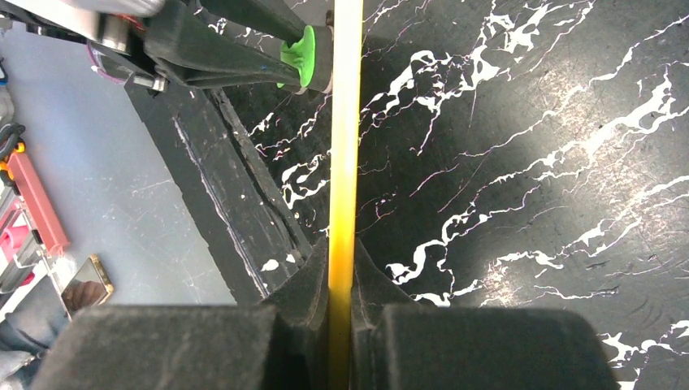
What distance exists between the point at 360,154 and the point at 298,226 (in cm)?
11.4

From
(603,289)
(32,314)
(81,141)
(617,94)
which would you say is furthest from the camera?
(32,314)

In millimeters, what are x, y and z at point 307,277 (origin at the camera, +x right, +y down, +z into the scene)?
(-10, 22, 98)

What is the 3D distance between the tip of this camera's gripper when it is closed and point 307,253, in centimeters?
25.8

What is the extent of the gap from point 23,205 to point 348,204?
86.1cm

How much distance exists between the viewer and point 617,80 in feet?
0.815

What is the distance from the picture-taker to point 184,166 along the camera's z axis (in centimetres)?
47.3

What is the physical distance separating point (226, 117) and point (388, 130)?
21.1cm

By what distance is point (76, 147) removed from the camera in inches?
23.34

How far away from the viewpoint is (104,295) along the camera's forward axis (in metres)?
0.604

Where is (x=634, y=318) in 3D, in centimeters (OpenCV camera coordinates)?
(22.0, 9.1, 26.5)

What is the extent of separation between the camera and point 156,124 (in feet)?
1.599

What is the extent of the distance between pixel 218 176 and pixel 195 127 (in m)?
0.072

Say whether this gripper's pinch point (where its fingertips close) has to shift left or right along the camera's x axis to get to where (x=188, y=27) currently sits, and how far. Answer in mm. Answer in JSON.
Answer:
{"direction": "left", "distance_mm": 55}

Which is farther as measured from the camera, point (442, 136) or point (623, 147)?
point (442, 136)

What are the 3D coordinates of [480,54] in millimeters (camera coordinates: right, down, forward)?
(111, -118, 287)

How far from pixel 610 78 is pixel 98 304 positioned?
2.550 ft

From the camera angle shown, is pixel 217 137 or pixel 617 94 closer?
pixel 617 94

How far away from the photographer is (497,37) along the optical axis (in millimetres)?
279

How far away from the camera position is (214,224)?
1.513 feet

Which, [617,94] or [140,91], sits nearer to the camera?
[617,94]

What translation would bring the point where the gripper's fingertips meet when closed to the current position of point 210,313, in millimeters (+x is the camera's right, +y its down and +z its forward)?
(-6, -6, -115)

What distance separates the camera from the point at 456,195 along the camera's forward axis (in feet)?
1.026

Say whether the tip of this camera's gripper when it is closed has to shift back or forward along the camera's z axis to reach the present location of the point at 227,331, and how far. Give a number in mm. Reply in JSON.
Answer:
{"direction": "back", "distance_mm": 116}

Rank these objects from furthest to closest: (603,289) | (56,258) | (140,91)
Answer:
1. (56,258)
2. (140,91)
3. (603,289)

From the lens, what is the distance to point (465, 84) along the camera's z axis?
296mm

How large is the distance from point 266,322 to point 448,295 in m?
0.321
